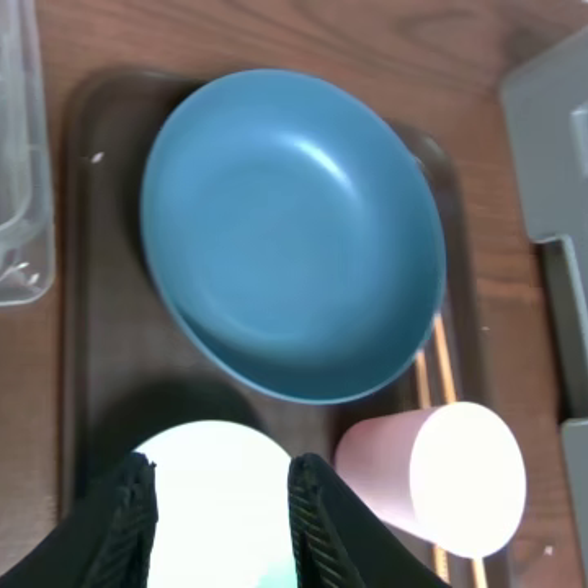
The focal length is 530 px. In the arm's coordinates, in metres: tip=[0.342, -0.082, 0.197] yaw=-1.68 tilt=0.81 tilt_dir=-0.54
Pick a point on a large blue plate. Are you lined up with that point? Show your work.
Large blue plate: pixel (293, 239)
Spot straight below the gripper: (58, 448)
Gap right in the image ≈ 0.141 m
Gap up in the image ≈ 0.137 m
Image right, in the arm's axes = (cos(yaw), sin(yaw)) = (cos(-1.68), sin(-1.68)) = (-0.109, -0.994)
Image up, in the arm's axes = (-sin(yaw), cos(yaw)) = (0.994, -0.109)
Move = gap right · image right + gap up · image up = 0.141 · (-0.109, -0.994) + 0.137 · (0.994, -0.109) = (0.121, -0.155) m
Goal = tip + move = (0.342, -0.082) + (0.121, -0.155) = (0.463, -0.237) m
Distance to move = √(0.121² + (-0.155)²) = 0.197 m
Lined up (within 0.02 m)? 0.197 ≥ 0.02, so no
